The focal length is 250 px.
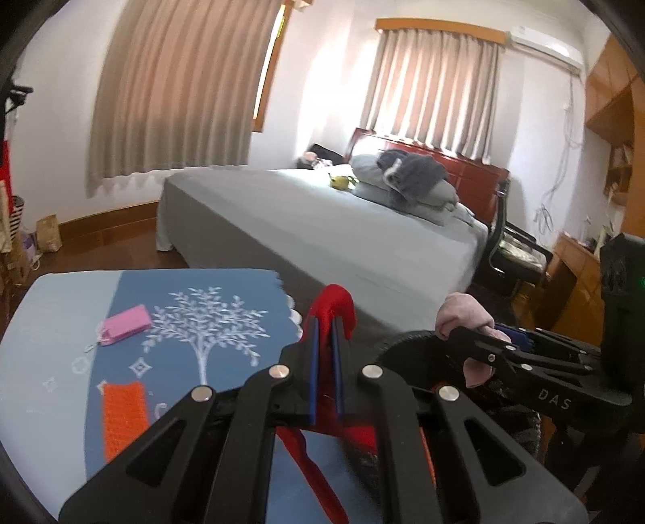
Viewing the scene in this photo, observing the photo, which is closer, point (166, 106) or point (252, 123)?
point (166, 106)

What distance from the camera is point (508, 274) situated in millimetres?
1284

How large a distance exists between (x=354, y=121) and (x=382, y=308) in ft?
9.019

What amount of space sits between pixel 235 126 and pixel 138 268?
1.530 meters

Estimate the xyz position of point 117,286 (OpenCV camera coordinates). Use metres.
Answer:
(-0.382, 0.041, 0.334)

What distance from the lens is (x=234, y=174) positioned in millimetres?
1515

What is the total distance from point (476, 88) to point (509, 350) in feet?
9.009

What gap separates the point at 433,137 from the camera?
2.100m

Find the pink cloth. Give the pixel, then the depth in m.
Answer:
(463, 311), 0.148 m

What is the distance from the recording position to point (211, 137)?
1.807 metres

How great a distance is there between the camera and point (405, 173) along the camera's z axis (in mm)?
1339

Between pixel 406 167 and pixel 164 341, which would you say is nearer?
pixel 164 341

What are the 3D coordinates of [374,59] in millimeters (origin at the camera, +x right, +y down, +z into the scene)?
(585, -2422, 2141)

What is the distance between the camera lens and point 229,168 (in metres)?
2.072

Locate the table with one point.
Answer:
(60,362)

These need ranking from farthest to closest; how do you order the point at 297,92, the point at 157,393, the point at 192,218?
1. the point at 297,92
2. the point at 192,218
3. the point at 157,393

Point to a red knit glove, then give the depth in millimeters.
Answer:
(334, 300), 122 millimeters

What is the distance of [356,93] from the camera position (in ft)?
8.128

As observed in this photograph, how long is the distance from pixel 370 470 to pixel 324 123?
11.276ft

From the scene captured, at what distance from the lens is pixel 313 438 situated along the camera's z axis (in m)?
0.221

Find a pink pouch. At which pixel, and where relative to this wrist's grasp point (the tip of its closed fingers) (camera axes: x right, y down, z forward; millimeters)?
(124, 324), offset (-287, 51, 130)
